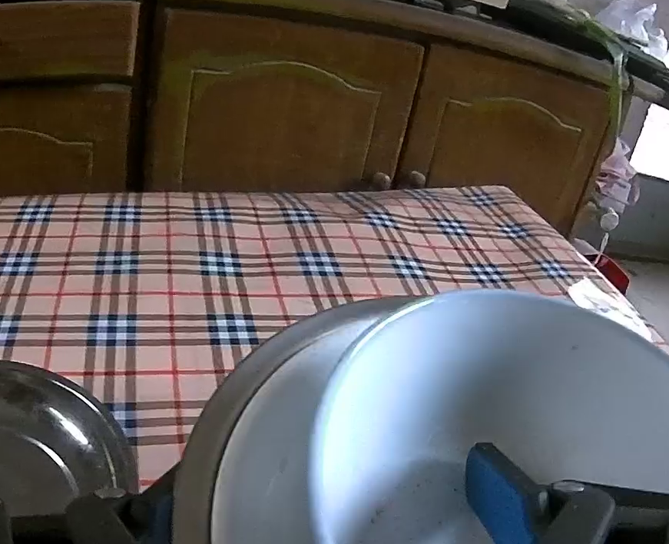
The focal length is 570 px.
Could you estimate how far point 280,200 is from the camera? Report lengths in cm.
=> About 69.9 cm.
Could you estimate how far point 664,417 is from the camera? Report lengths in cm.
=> About 14.6 cm.
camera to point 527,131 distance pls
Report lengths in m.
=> About 0.890 m.
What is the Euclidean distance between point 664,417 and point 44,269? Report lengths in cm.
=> About 50.6 cm.
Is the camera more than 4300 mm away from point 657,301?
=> Nope.
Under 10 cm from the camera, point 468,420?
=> Nope.
